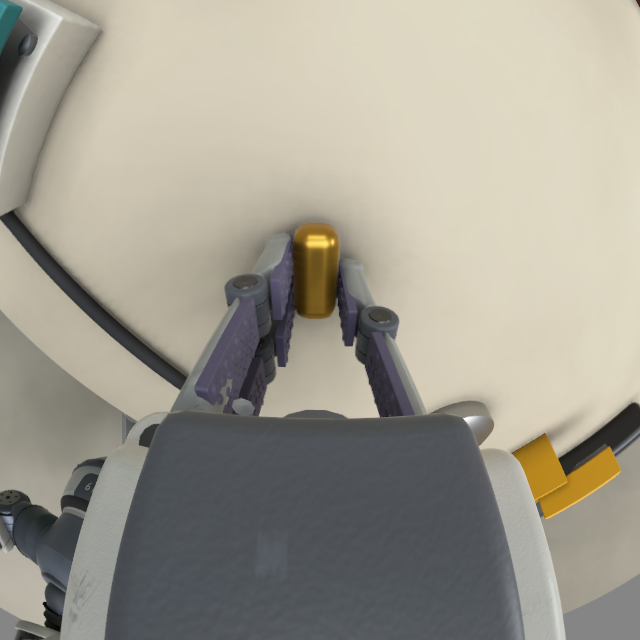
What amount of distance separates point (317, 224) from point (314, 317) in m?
0.047

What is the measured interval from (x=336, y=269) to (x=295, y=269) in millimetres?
19

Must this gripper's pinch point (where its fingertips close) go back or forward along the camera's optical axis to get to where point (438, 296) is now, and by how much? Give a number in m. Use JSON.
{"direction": "forward", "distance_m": 0.027}

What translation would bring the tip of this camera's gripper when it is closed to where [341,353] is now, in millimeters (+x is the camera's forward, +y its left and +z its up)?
(53, -17, -37)

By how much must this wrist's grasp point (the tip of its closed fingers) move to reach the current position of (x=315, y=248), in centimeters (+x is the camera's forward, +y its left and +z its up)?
(-1.4, 0.0, 1.7)

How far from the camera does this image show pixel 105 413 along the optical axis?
0.908 meters

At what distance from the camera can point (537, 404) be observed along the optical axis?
244mm

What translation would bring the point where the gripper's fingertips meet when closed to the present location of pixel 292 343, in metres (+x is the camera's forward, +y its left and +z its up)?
(0.047, 0.016, -0.029)

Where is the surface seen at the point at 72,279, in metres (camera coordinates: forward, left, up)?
(0.141, 0.178, 0.029)

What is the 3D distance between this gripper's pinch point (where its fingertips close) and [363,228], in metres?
0.041

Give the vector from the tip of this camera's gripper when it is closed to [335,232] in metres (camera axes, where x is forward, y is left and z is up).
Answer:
(-0.011, -0.009, 0.026)

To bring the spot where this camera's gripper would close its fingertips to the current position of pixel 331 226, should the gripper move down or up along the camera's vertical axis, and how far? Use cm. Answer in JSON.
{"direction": "up", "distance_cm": 2.9}

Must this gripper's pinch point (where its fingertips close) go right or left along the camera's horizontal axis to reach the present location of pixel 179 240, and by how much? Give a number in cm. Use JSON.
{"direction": "left", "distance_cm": 7.5}

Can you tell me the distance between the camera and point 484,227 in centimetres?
13.1

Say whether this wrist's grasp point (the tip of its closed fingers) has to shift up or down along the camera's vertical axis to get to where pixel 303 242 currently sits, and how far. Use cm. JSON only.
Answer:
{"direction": "up", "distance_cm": 2.0}

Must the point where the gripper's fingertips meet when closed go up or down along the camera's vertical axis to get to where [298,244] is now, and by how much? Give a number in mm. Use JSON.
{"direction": "up", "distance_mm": 19}

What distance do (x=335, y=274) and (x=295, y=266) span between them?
0.019m

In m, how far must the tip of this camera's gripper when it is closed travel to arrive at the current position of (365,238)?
0.039

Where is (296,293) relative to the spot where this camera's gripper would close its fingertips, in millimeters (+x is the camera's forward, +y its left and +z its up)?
(3, 9, -1)

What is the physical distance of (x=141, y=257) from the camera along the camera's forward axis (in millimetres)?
140
